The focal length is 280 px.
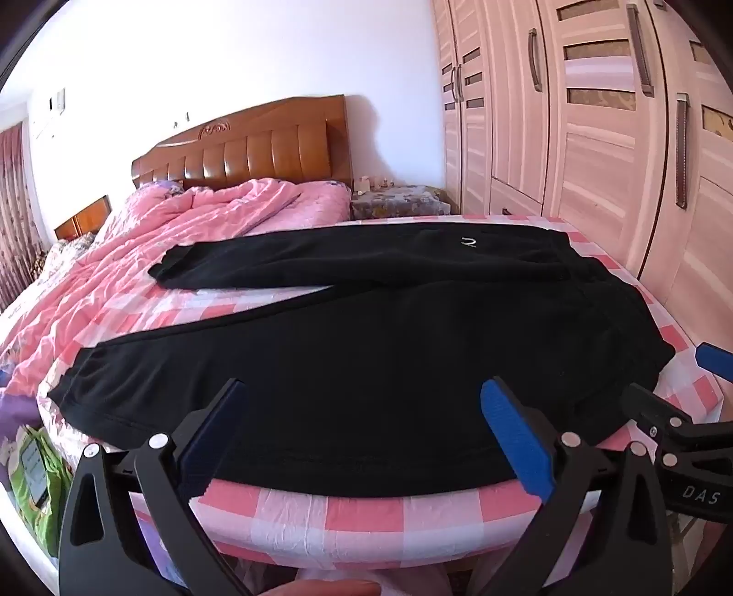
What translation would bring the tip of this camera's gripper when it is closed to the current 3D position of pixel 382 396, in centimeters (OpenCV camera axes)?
(1.5, 4.7, 10.9)

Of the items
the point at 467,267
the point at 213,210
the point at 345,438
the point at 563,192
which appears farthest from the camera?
the point at 213,210

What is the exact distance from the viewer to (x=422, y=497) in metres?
0.166

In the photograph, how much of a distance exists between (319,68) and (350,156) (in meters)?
0.650

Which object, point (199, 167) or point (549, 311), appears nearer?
point (549, 311)

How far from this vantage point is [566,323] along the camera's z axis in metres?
0.267

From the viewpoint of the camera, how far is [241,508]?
0.162 metres

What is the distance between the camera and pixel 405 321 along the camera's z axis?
0.310 metres

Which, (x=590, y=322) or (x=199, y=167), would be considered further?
(x=199, y=167)

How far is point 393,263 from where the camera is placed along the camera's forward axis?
0.370 m

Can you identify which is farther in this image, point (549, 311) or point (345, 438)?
point (549, 311)

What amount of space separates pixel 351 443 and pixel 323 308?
0.594ft

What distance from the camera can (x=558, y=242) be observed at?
1.358ft

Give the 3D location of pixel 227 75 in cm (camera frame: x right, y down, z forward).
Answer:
(-92.4, -152.1, 127.7)

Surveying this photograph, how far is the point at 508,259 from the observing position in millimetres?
358

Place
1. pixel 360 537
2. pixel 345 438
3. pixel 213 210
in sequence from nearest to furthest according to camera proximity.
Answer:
pixel 360 537, pixel 345 438, pixel 213 210

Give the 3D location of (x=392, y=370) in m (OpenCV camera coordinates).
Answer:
(0.026, 0.064, 0.261)

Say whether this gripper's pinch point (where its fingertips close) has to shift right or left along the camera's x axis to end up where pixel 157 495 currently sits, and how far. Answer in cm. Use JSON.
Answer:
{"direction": "left", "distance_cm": 4.9}

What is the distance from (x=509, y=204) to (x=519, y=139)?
255 millimetres

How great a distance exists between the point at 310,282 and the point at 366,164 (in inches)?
62.14

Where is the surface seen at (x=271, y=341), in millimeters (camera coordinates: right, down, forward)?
(-107, 45, 311)

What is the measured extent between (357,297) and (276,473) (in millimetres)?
230

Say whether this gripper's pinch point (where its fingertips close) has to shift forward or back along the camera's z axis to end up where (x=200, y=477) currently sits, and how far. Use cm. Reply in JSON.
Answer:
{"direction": "back", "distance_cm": 6.6}

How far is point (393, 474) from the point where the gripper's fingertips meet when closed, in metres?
0.106

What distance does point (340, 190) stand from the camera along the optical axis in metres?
1.439

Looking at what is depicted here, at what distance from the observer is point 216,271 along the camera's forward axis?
1.549ft

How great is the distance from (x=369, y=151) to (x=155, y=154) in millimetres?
1623
